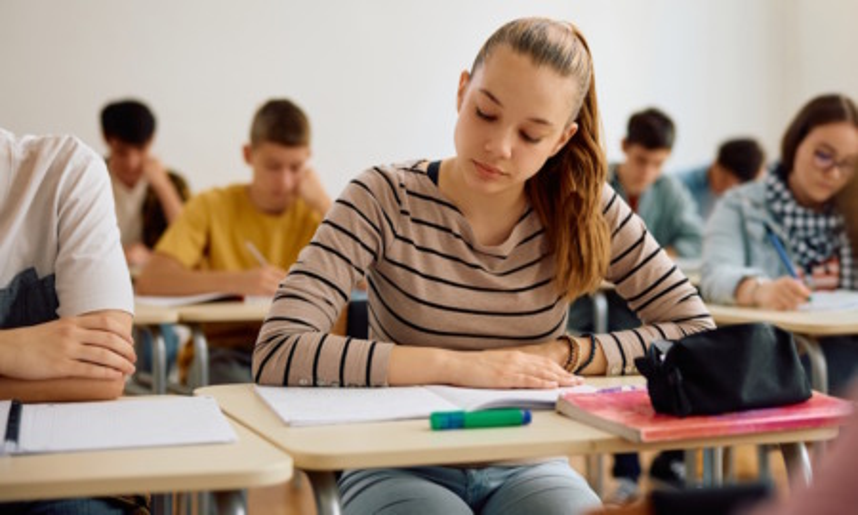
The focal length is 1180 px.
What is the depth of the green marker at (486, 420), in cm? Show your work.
Edge pixels: (428, 421), (531, 416)
Actual size across the view ≈ 13.1 cm
Size in pixels = √((531 - 428)² + (421 - 416)²) = 103 px
Distance from the camera = focal length · actual size / size in pixels = 1180 · 13.1 / 103 = 150.1 cm
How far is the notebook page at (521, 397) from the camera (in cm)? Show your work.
Edge pixels: (428, 389), (597, 388)
Actual size across the view ≈ 23.5 cm
Size in pixels = √((597 - 428)² + (389 - 388)²) = 169 px
Distance from the camera = focal length · actual size / size in pixels = 1180 · 23.5 / 169 = 164.1 cm
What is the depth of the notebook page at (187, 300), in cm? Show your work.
Edge pixels: (135, 301), (240, 298)
Actual size across the view ≈ 29.0 cm
Size in pixels = √((240 - 135)² + (301 - 298)²) = 105 px
Distance from the camera = focal length · actual size / size in pixels = 1180 · 29.0 / 105 = 325.9 cm
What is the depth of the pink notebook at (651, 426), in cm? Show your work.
Edge pixels: (558, 411), (849, 411)
Actual size across the view ≈ 37.2 cm
Size in pixels = 849 - 558 = 291 px
Distance from the camera = focal length · actual size / size in pixels = 1180 · 37.2 / 291 = 150.8 cm
